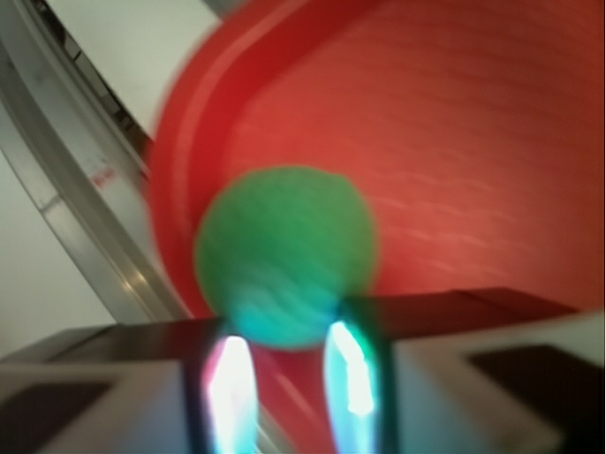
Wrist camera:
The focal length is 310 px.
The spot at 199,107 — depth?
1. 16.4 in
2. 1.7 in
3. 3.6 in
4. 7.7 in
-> 3.
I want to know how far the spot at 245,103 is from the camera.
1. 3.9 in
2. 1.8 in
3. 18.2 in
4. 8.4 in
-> 1.
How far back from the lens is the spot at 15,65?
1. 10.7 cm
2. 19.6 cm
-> 1.
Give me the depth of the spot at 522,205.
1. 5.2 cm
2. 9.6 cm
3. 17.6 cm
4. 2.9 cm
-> 2.
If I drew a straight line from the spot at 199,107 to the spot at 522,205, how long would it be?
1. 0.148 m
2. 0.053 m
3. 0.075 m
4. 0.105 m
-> 4.
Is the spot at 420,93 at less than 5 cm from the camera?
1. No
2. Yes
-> 1.
